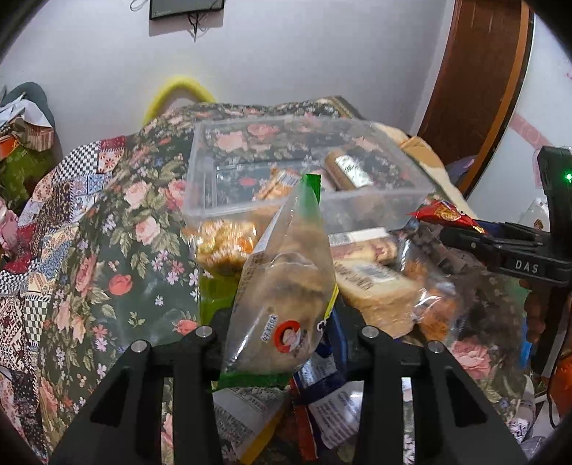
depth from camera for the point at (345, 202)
7.4 inches
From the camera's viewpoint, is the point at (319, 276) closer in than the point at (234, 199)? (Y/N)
Y
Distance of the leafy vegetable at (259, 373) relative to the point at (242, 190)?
I can't find the leafy vegetable in this picture.
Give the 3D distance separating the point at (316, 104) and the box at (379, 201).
19.2 inches
